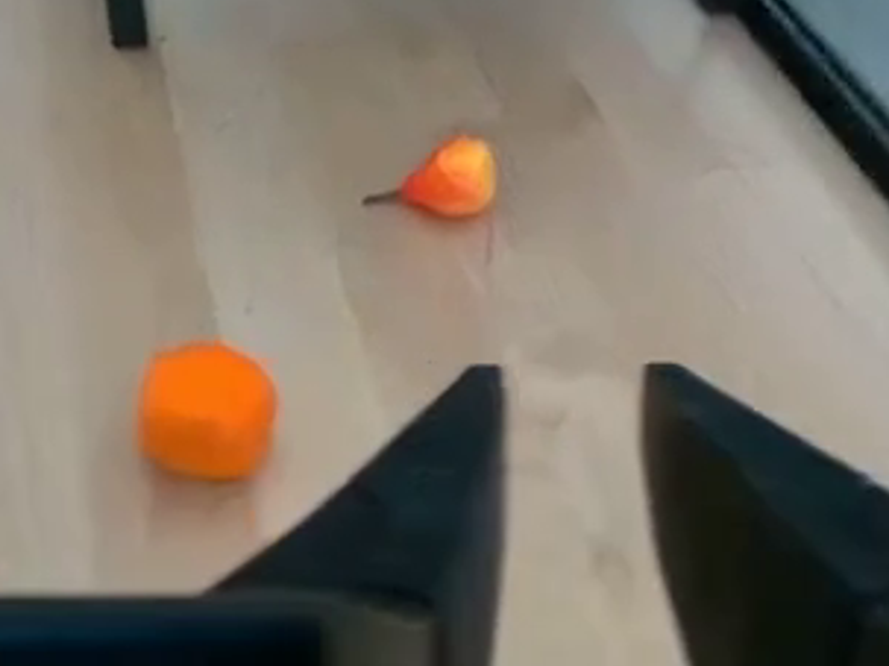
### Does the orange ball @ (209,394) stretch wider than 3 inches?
No.

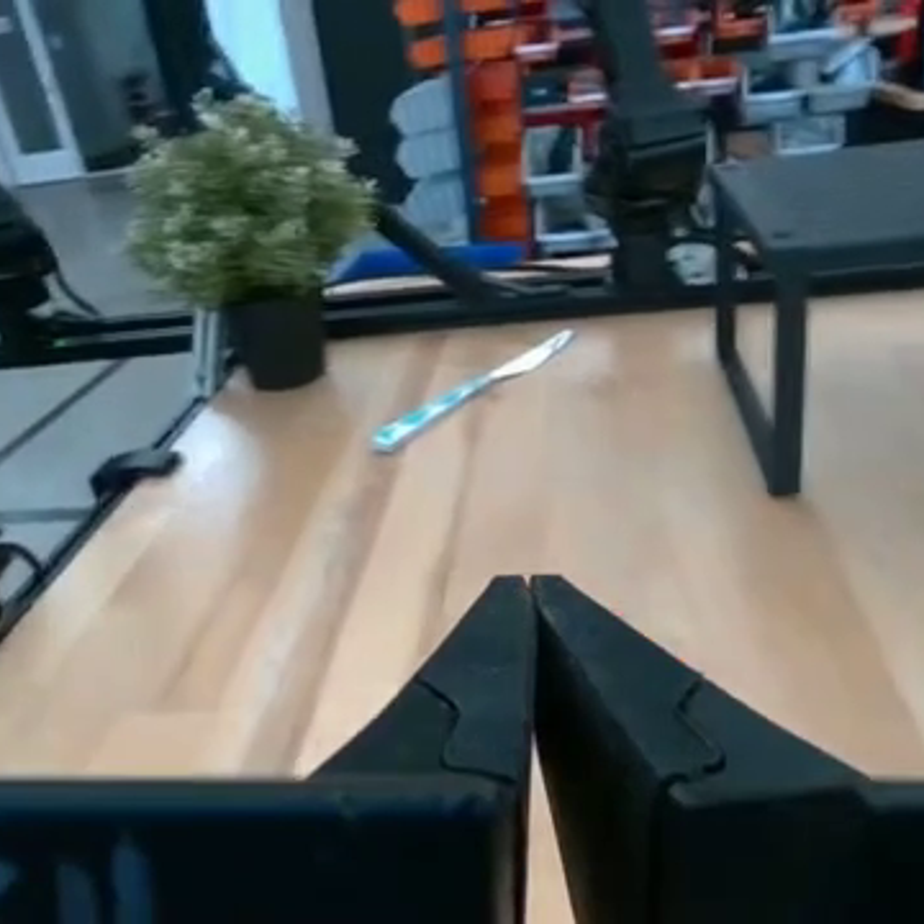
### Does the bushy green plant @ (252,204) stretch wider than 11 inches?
No.

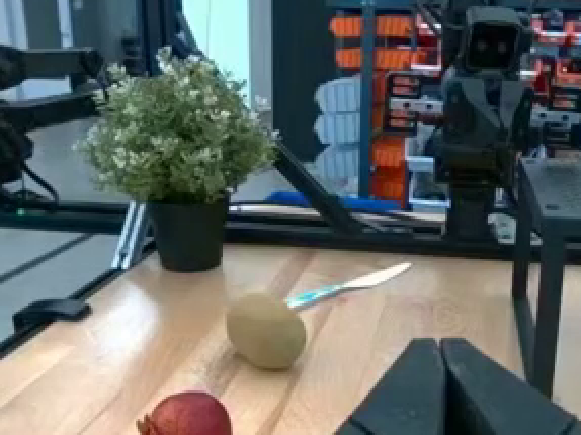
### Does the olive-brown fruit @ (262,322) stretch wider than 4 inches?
No.

